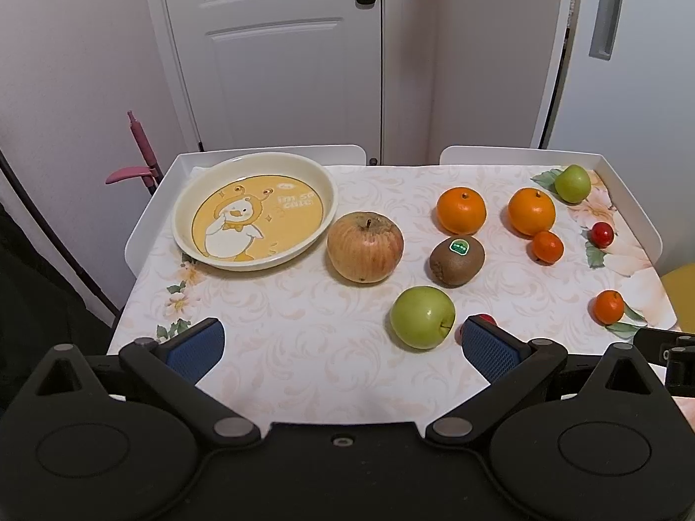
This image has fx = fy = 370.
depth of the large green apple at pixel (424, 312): 29.7 cm
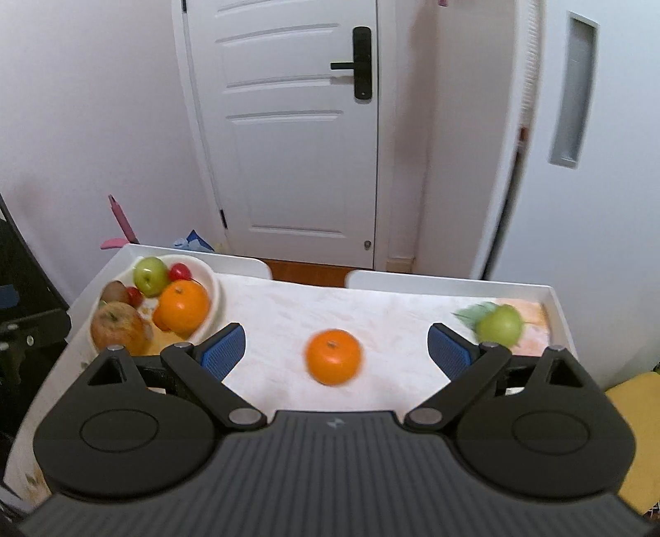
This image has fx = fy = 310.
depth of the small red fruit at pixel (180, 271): 38.9 cm
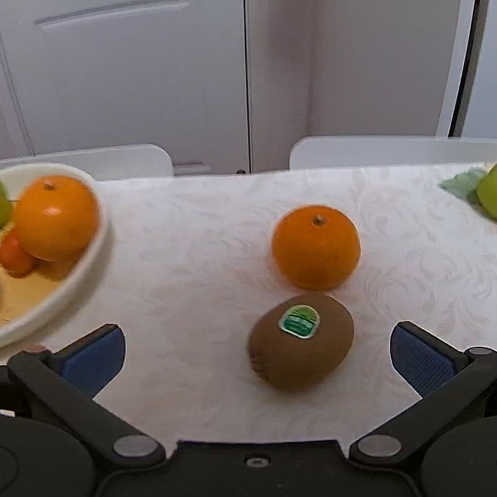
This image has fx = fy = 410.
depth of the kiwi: 20.0 cm
